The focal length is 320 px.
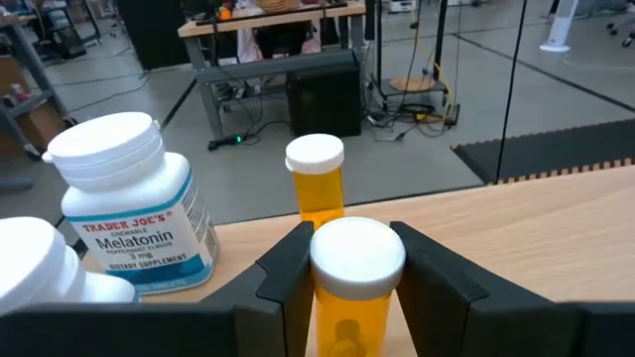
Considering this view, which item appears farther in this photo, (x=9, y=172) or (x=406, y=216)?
(x=9, y=172)

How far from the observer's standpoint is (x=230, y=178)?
2.068 m

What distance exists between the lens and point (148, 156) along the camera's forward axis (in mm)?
130

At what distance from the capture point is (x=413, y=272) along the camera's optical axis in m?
0.081

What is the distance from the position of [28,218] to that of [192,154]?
8.109 feet

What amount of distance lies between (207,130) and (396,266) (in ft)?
9.299

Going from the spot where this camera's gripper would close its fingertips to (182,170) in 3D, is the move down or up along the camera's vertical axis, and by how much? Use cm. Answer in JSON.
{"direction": "up", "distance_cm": 2.4}

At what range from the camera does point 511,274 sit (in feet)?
0.497

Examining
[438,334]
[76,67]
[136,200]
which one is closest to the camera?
[438,334]

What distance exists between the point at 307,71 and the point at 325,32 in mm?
728

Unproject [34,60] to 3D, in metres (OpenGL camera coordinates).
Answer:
(-2.409, 1.019, -2.680)

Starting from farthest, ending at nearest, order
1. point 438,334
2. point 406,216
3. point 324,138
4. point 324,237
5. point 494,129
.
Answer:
point 494,129 → point 406,216 → point 324,138 → point 324,237 → point 438,334

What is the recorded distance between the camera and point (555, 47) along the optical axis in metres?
3.558

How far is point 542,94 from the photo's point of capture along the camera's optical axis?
2669 millimetres

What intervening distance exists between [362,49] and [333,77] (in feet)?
1.630

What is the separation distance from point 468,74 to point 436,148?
1.546 meters

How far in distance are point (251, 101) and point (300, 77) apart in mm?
976

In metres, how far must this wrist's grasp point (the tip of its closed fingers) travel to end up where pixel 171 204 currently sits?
0.077

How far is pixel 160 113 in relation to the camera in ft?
10.271

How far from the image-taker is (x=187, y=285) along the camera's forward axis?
15.9 cm

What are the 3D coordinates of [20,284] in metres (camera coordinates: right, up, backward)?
(-0.063, -0.022, -0.067)

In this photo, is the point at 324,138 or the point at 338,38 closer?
the point at 324,138

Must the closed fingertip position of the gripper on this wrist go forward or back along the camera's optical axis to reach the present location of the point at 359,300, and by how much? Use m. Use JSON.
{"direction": "back", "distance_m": 0.027}

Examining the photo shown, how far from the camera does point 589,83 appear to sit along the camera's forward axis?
271.9 cm

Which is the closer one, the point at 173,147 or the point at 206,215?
the point at 206,215

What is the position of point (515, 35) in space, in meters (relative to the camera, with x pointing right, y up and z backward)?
(2.567, 1.927, -4.176)

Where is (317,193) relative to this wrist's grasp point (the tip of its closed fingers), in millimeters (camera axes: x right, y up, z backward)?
(-12, 13, -40)
